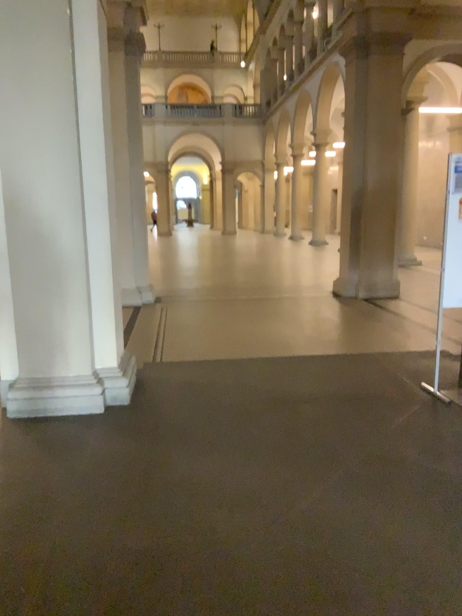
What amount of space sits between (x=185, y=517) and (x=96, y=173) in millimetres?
2577

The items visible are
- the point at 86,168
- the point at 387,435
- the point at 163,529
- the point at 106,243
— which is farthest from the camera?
the point at 106,243

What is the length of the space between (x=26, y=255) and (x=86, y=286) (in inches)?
19.5

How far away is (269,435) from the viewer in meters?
3.54

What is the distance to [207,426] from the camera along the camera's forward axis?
12.2 ft

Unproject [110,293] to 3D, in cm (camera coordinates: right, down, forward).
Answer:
(-99, -6, 426)

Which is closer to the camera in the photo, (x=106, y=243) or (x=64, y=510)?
(x=64, y=510)

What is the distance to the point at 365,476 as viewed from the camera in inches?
117

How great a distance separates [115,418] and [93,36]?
288 centimetres

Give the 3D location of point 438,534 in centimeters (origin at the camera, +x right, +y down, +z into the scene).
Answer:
(99, 111, 244)

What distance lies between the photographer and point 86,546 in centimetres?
238

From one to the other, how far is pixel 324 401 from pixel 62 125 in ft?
9.56

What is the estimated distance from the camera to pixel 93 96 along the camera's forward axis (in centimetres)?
387

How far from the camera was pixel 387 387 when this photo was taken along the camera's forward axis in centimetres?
443

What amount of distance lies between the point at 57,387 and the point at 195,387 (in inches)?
45.2

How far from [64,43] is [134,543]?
333 cm

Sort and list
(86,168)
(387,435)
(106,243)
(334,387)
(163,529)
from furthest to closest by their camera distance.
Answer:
(334,387) > (106,243) > (86,168) > (387,435) > (163,529)

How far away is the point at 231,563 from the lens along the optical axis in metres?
2.26

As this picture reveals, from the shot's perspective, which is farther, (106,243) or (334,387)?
(334,387)

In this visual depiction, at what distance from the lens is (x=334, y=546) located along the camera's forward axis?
7.74 feet

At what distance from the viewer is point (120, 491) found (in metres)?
2.85

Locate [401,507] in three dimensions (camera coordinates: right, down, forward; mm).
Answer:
(891, 1070, 2656)
